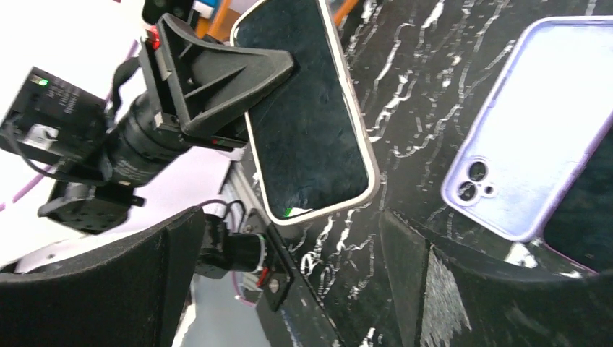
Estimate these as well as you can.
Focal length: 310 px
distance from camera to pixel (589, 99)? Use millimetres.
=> 196 millimetres
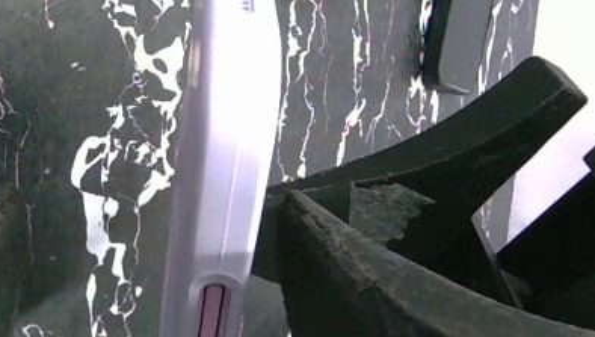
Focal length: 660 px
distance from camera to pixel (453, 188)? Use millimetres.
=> 204 millimetres
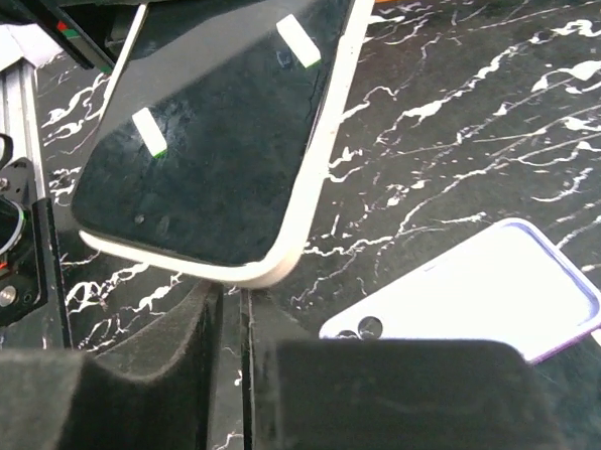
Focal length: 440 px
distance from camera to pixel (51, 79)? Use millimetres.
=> 533 millimetres
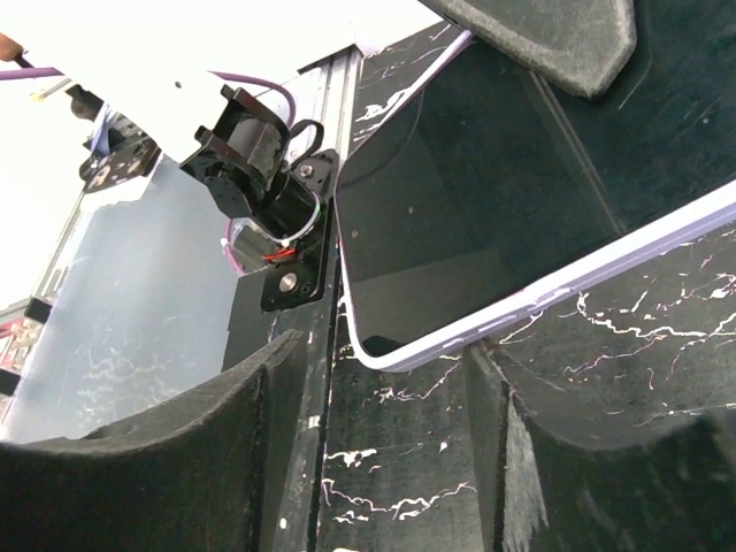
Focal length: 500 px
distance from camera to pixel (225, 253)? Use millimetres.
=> 579 millimetres
